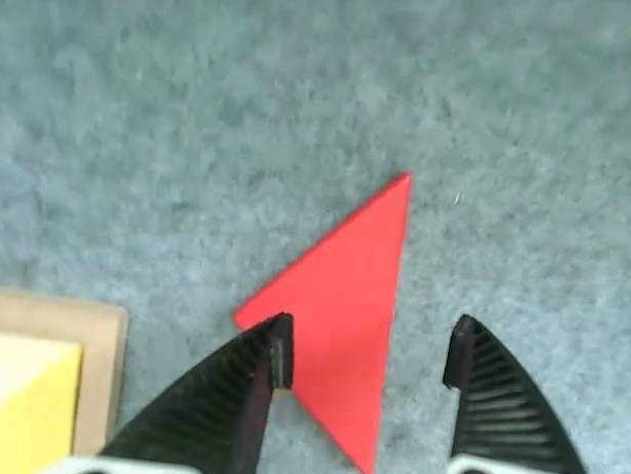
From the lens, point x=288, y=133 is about 14 centimetres away.
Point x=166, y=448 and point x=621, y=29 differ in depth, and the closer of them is point x=166, y=448.
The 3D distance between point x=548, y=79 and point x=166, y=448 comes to 14 centimetres.
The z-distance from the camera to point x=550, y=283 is 15 centimetres.
